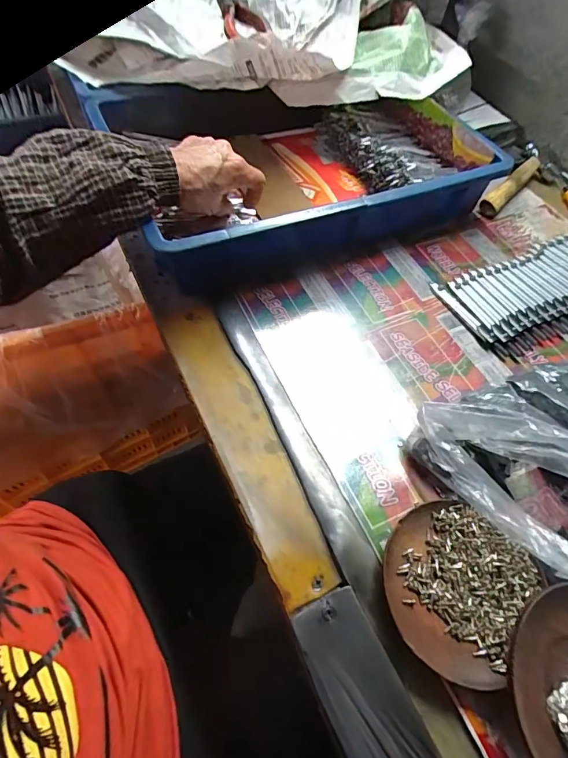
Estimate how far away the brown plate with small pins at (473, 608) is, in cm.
29.8
